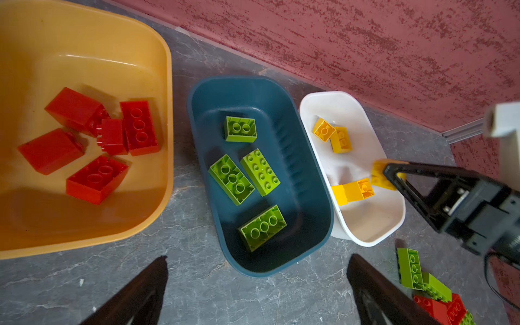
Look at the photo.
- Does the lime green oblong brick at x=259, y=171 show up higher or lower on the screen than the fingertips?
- Higher.
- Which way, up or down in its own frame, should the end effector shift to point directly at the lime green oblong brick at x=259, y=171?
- Down.
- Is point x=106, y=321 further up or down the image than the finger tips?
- Down.
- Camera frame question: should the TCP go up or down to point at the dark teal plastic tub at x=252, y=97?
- Up.
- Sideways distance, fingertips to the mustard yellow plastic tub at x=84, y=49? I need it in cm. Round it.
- Left: 23 cm.
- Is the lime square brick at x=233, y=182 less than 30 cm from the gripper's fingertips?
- Yep.
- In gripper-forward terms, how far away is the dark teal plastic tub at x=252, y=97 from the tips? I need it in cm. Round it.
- Roughly 26 cm.
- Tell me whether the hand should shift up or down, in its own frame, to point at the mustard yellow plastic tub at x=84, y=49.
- Up.
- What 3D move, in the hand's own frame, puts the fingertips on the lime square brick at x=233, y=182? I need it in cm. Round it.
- Left: 3 cm, down: 5 cm, forward: 16 cm.
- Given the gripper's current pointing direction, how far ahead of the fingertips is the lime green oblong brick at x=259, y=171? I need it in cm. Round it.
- Roughly 18 cm.
